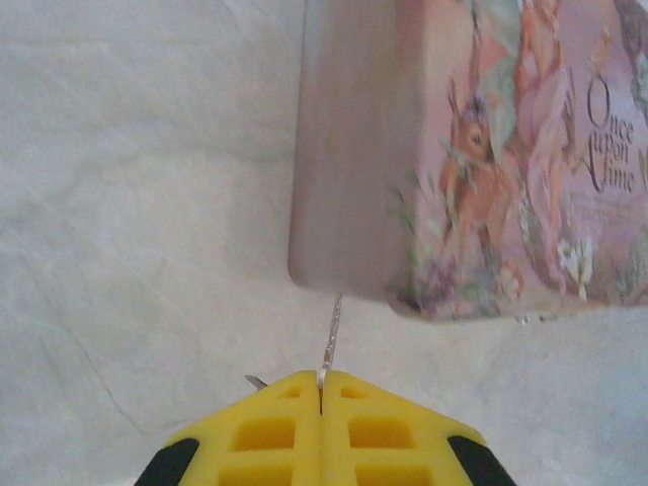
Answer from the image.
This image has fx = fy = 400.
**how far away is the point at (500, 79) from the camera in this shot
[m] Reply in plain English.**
About 0.157 m.

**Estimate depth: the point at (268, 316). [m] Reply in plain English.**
About 0.197 m from the camera.

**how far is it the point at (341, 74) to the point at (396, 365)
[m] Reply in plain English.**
Roughly 0.170 m in a straight line.

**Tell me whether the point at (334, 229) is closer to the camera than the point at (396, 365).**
Yes.

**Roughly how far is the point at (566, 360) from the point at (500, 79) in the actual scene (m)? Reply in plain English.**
It comes to 0.310 m.

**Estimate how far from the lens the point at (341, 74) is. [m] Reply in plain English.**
0.165 m or so.

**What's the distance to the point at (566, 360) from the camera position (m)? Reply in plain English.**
Close to 0.363 m.

